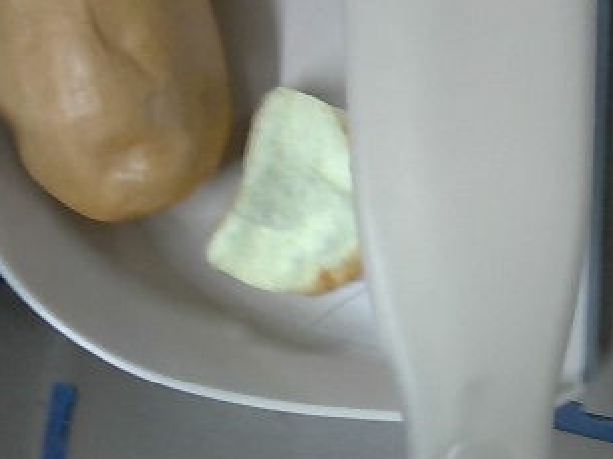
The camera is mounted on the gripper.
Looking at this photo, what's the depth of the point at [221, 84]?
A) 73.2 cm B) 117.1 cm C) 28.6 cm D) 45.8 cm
C
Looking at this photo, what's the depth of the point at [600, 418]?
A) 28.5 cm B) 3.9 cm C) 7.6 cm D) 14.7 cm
A
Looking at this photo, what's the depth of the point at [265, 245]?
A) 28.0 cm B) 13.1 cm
A
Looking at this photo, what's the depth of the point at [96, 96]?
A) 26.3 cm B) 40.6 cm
A
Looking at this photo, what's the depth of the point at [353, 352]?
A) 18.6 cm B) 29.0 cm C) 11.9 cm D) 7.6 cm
B
